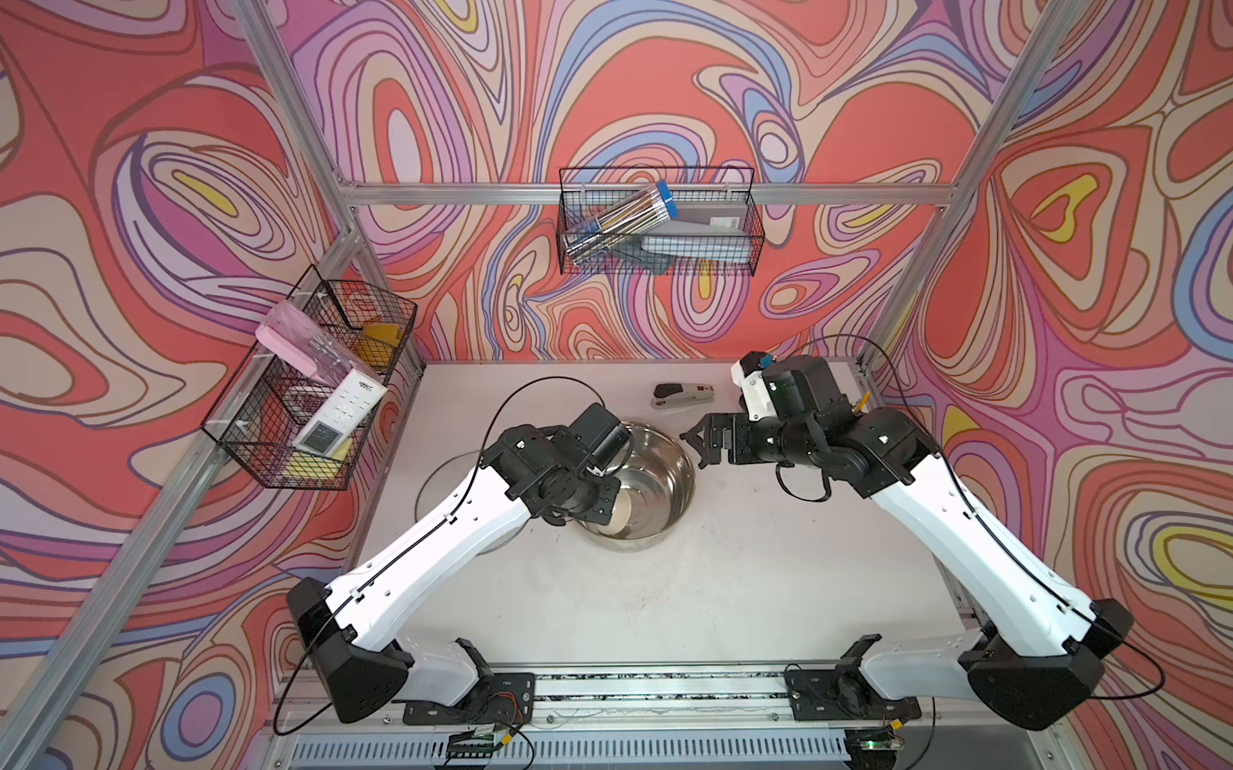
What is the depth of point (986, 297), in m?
0.858
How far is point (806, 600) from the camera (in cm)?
89.1
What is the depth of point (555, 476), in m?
0.463
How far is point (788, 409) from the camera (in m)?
0.515
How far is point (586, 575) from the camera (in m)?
0.878
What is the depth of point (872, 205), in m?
0.958
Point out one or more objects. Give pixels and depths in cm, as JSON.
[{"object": "white box in basket", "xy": [711, 230], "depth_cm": 90.0}, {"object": "pack of pencils", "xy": [655, 206], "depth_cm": 79.1}, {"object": "pink case", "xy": [320, 350], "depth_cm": 73.4}, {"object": "yellow object in basket", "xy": [376, 344], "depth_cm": 79.0}, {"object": "grey black stapler", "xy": [665, 395], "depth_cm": 110.3}, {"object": "white calculator device", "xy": [327, 430], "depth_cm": 70.4}]
